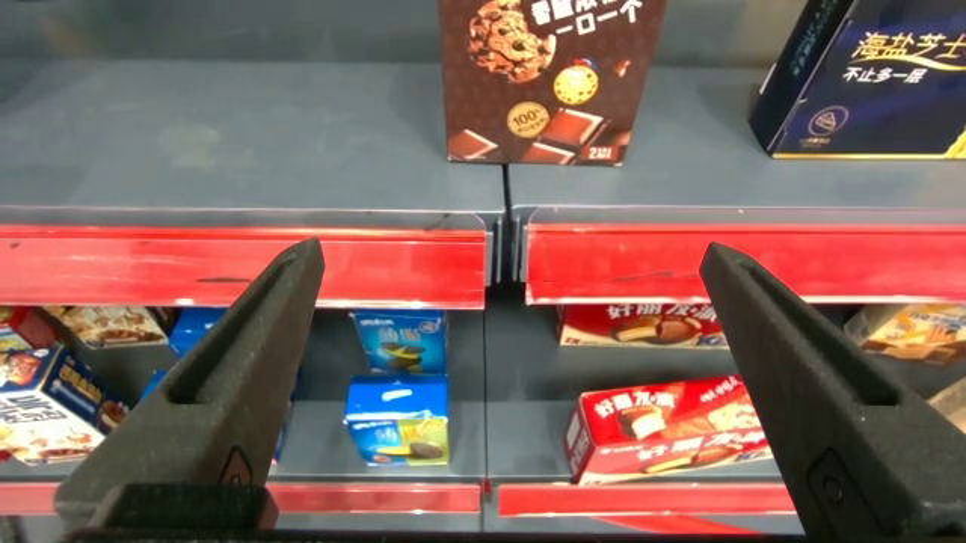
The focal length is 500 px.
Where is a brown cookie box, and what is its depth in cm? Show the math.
Pixel: (571, 130)
Opposite edges: (444, 82), (643, 82)
Size in the image = 643 - 444 = 199 px
Real size ~ 8.3 cm
Distance = focal length * real size / size in the image = 500 * 8.3 / 199 = 20.9 cm
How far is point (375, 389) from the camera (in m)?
0.460
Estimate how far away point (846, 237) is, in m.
0.215
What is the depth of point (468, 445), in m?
0.538
